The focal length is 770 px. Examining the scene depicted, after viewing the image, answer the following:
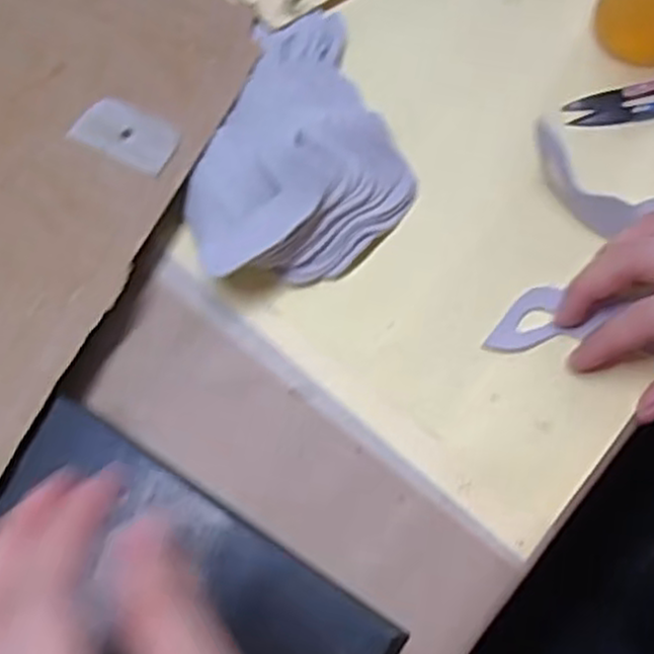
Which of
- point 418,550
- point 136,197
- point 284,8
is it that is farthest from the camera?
point 284,8

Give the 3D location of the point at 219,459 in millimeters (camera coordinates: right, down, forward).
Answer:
(-47, 58, 356)

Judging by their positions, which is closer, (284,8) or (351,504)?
(351,504)

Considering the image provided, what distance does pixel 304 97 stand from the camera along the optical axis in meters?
0.385

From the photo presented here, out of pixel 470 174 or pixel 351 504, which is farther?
pixel 470 174

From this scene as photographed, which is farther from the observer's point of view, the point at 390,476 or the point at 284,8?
the point at 284,8

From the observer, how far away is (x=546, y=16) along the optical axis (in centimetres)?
40.7

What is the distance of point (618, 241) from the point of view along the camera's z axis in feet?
1.099

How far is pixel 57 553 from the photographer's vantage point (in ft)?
0.718

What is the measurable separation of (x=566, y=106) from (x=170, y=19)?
21.8cm

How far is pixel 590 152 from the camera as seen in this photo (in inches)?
15.52

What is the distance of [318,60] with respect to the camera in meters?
0.401

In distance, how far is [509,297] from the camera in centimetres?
37.1

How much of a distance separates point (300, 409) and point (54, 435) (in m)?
0.104

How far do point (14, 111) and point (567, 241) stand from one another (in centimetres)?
28.5

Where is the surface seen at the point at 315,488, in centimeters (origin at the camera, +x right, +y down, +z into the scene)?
(-0.4, 7.0, 34.8)

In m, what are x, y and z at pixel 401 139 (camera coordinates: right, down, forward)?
(0.038, -0.097, 0.388)

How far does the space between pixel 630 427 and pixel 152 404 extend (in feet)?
0.713

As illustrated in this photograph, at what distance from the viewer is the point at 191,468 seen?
35.6 cm

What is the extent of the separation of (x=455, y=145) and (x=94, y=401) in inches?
8.45

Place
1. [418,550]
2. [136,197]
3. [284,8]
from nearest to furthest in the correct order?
[418,550] → [136,197] → [284,8]

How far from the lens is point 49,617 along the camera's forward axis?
207 millimetres

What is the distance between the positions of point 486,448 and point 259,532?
10.5 centimetres
